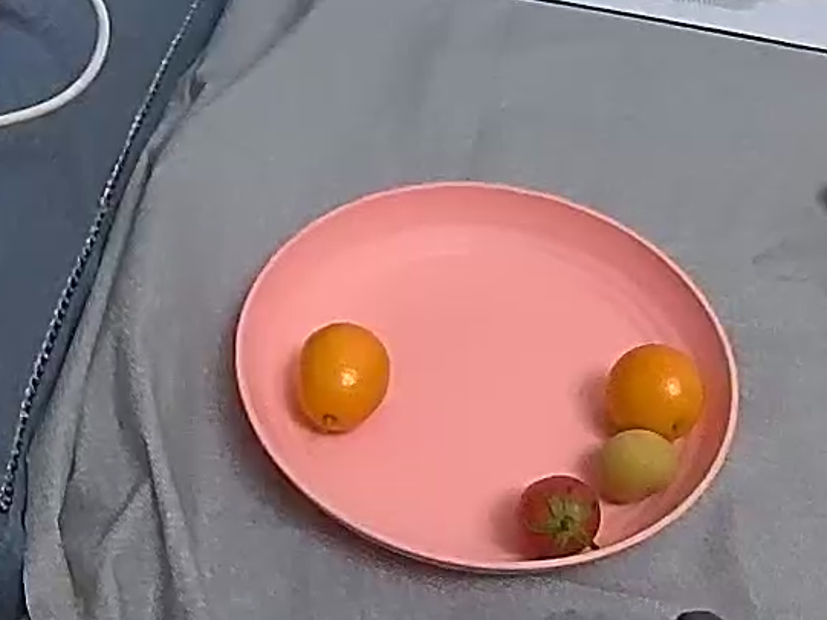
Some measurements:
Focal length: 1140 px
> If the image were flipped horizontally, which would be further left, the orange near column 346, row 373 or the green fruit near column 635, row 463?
the green fruit
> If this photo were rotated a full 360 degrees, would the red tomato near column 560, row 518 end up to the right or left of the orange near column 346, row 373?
right
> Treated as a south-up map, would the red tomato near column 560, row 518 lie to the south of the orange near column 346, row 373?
no
